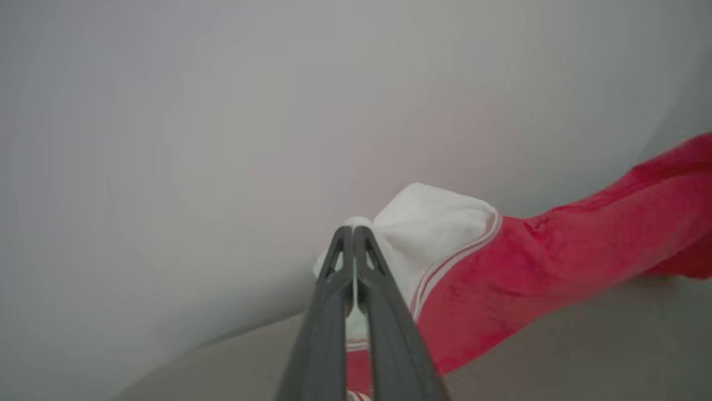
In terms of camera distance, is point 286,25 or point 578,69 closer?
point 286,25

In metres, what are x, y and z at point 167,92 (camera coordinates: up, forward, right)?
(0.088, 0.235, -0.165)

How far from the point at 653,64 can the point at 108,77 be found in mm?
606

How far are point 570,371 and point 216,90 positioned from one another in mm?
407

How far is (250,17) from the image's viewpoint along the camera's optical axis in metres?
0.22

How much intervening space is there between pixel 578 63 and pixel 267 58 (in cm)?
34.3

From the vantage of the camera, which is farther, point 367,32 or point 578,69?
point 578,69

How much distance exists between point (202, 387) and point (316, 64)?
34.7cm

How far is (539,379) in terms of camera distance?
23.7 centimetres

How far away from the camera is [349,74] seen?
10.28 inches

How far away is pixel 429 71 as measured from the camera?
0.28 m

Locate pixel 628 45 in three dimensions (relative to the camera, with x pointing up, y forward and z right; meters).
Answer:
(0.172, 0.304, 0.320)

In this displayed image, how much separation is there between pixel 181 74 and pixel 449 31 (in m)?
0.24

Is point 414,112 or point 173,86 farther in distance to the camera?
point 414,112

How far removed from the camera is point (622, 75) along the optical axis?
0.34 metres

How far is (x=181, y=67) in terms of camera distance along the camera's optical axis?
0.746 feet

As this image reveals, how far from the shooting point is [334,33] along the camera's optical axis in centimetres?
24.0

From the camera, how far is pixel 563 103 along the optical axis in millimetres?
350

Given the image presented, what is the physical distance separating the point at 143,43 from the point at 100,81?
5.0 cm

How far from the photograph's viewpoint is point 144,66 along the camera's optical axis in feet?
0.72

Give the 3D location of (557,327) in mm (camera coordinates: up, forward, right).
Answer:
(-134, 265, 200)
